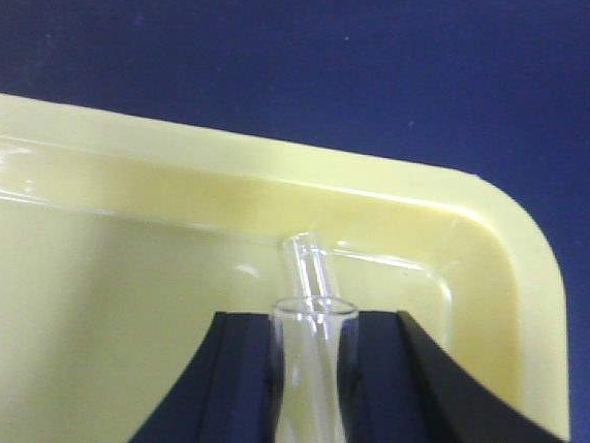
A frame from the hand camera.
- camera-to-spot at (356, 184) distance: 16.3cm
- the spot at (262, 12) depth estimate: 22.2cm
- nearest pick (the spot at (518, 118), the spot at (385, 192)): The spot at (385, 192)
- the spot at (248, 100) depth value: 20.8cm
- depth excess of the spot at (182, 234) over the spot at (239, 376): 9.7cm
